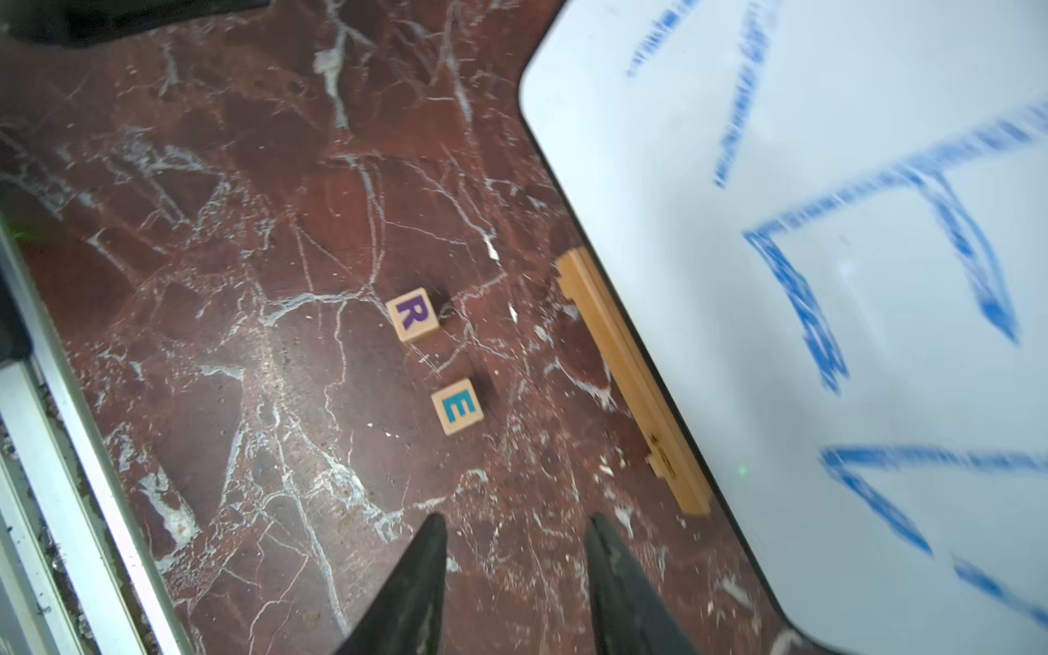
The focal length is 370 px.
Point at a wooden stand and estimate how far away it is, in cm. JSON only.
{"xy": [671, 458], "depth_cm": 25.3}
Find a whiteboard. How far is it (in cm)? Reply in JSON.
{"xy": [798, 158], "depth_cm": 16.7}
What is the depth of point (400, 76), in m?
0.32
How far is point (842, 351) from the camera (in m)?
0.18
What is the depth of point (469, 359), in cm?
29.8
